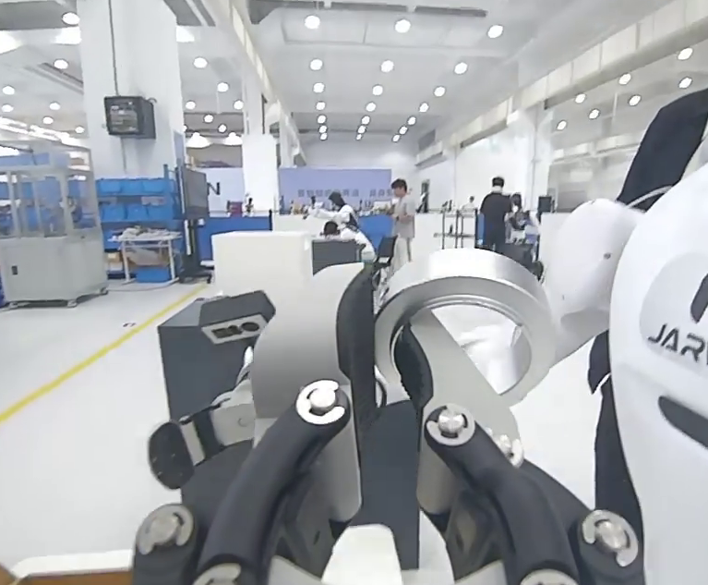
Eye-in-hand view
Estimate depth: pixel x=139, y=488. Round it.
202 centimetres
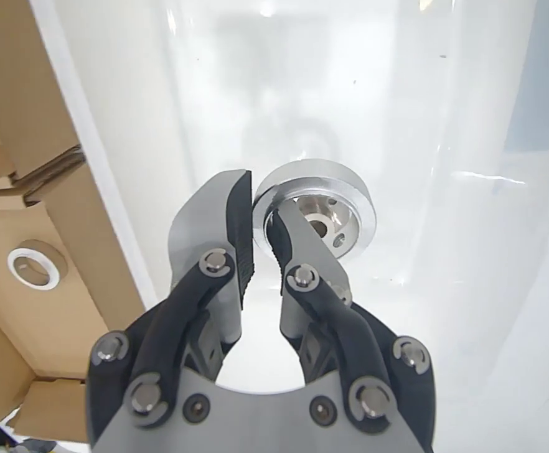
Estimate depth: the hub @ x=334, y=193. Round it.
12 centimetres
